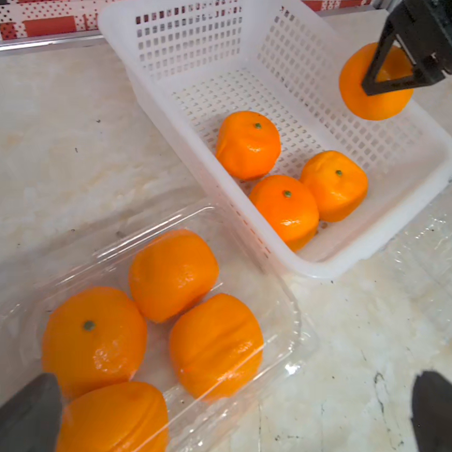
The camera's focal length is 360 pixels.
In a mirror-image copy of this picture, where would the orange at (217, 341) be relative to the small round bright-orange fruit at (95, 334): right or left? left
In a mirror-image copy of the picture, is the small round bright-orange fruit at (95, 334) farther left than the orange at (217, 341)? no
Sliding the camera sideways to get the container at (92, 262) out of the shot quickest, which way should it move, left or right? right
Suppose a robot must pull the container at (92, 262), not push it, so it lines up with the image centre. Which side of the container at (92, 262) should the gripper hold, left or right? right
